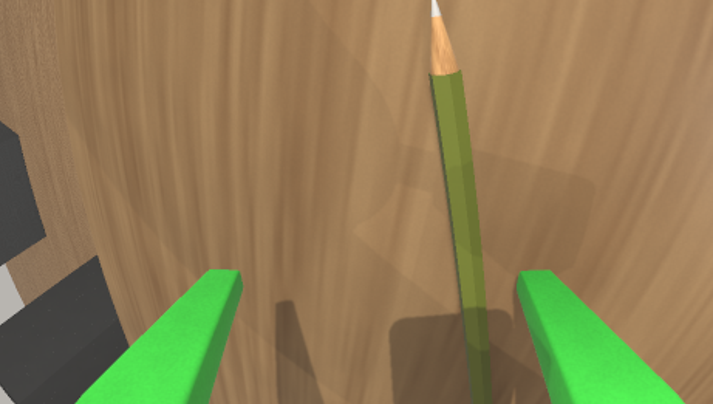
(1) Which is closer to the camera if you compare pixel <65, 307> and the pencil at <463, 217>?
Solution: the pencil at <463, 217>
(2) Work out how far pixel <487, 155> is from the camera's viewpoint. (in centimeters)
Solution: approximately 10.1 cm
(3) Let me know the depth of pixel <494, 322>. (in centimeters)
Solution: approximately 12.5 cm
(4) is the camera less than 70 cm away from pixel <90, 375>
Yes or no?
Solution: no
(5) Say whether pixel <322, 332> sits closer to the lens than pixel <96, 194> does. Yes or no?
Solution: yes
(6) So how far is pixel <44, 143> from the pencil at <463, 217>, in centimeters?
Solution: approximately 272.8 cm
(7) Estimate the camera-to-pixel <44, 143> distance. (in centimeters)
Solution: approximately 214.1 cm
